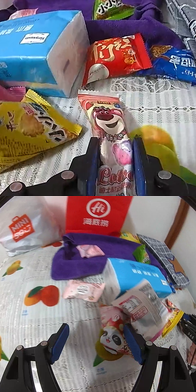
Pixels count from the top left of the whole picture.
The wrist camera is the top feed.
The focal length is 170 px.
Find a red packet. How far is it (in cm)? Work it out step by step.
Position in the image: (116, 57)
Edge pixels: (85, 64), (147, 49)
Apparent size = √((147 - 85)² + (64 - 49)²) = 64 px
Real size ≈ 6.4 cm
Distance = focal length · real size / apparent size = 170 · 6.4 / 64 = 17.0 cm
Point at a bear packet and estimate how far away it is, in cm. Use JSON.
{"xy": [113, 132], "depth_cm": 11.6}
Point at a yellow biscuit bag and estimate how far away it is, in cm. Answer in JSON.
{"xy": [16, 132], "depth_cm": 9.9}
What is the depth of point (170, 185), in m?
0.070
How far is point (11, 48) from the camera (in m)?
0.128
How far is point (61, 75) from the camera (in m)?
0.141
